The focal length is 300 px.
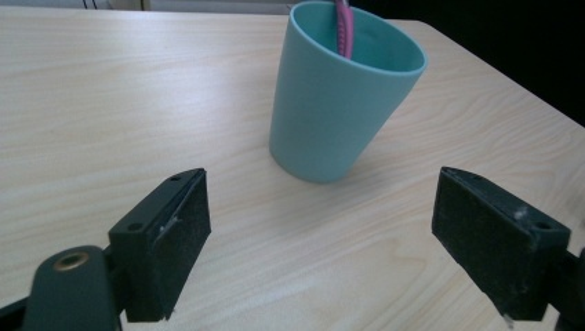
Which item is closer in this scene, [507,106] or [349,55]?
[349,55]

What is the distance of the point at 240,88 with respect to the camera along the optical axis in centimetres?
28.0

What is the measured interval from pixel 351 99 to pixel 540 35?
1015 mm

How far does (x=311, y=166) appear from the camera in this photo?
20.9 cm

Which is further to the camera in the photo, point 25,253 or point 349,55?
point 349,55

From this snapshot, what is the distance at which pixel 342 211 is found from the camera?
213 mm

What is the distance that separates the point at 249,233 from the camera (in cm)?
18.2

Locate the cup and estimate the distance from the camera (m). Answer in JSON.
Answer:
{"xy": [340, 97], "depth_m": 0.161}

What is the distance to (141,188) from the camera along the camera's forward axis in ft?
0.602

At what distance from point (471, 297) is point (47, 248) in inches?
9.77

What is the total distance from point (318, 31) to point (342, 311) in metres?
0.180

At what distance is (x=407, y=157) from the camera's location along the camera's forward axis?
0.276 m

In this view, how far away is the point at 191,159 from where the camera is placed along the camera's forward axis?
0.208 meters

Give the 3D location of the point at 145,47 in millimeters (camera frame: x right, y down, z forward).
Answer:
(-140, -113, 285)

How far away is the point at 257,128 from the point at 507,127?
32.7 cm

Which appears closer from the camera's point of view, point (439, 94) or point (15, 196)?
point (15, 196)

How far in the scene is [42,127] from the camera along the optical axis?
193 mm

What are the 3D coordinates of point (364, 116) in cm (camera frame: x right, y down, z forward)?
(4.2, -2.8, 17.1)
